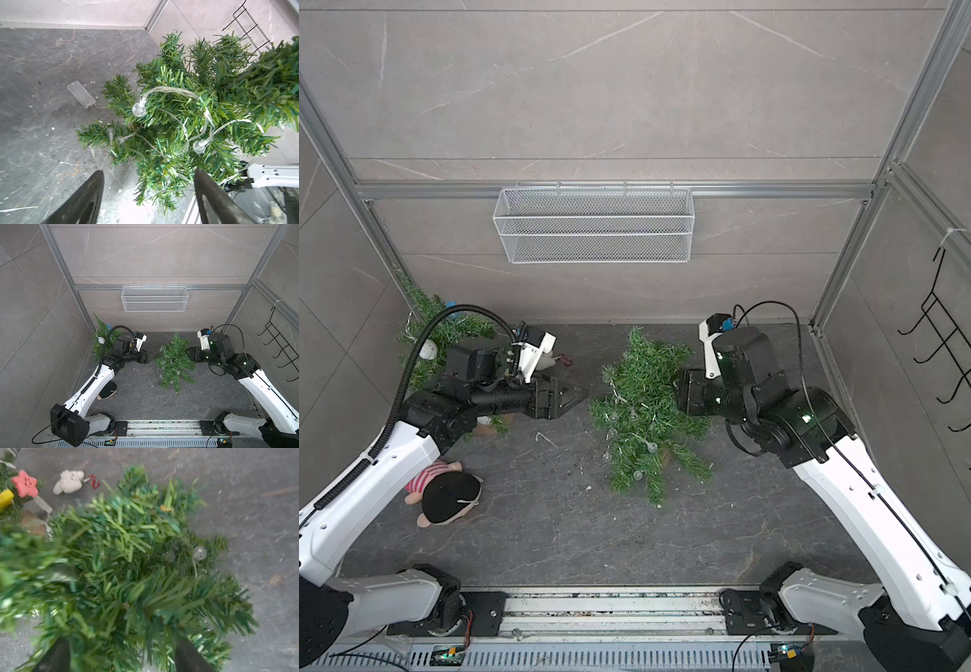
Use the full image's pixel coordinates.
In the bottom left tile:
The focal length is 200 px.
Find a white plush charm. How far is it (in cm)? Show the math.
Location: (69, 481)
Endpoints: (56, 482), (83, 483)
Apparent span = sqrt((83 - 56)**2 + (483 - 482)**2) = 27 px
Actual span ~ 7.6 cm
Depth = focal length * actual span / apparent span = 200 * 7.6 / 27 = 56.3 cm
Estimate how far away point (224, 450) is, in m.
0.493
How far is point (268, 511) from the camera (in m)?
0.409
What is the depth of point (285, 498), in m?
0.409
